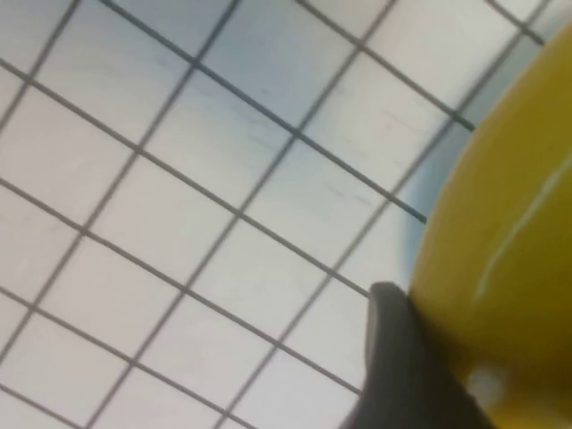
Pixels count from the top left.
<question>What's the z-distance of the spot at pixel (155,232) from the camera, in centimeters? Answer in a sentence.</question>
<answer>Along the camera's viewing axis, the spot at pixel (155,232) is 22.7 centimeters out.</answer>
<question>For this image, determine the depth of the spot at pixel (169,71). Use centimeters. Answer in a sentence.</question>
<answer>The camera is separated from the spot at pixel (169,71) by 21.2 centimeters.</answer>
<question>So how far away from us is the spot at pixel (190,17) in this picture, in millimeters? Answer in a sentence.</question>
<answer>The range from the camera to the spot at pixel (190,17) is 208 millimeters.</answer>
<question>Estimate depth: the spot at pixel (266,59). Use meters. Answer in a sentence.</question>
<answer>From the lens, the spot at pixel (266,59) is about 0.213 meters away.</answer>
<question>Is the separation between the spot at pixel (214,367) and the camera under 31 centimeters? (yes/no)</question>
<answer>Yes.</answer>
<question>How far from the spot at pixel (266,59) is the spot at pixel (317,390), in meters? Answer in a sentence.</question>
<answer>Between the spot at pixel (317,390) and the spot at pixel (266,59), the distance is 0.147 meters.</answer>
